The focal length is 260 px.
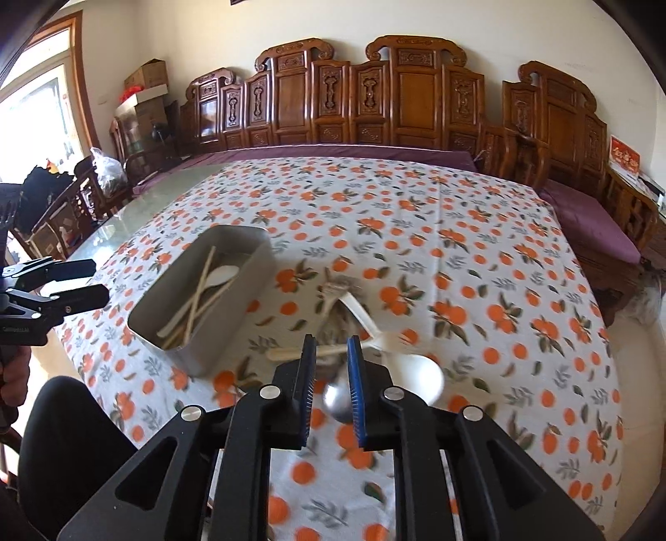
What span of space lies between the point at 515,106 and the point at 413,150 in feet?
2.10

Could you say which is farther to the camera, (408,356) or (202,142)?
(202,142)

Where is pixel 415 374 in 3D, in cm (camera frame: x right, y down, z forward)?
(7.7, 8.6, 21.6)

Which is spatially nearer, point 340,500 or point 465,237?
point 340,500

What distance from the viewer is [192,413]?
6.3 cm

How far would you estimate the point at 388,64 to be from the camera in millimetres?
938

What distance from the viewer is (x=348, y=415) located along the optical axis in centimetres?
20.4

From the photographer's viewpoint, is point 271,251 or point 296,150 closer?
point 271,251

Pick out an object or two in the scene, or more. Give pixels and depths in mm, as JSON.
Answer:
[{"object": "orange-print cloth", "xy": [478, 270], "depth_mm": 319}, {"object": "white spoon", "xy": [418, 374], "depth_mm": 213}, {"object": "metal fork", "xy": [333, 291], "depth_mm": 295}, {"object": "pale fork", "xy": [389, 338], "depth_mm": 237}, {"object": "metal spoon", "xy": [335, 401], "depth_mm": 213}, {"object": "tray", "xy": [232, 328], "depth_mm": 278}]

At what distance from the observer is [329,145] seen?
1218 millimetres

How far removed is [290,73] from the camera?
3.670 feet

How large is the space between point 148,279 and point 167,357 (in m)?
0.24

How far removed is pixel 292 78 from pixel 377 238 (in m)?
1.37

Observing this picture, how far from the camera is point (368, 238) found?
1.283 feet

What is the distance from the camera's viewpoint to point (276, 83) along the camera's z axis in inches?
46.22

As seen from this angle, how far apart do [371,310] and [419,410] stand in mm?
224

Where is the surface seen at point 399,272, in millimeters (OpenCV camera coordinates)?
(90, -11, 330)

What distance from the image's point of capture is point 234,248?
1.263ft
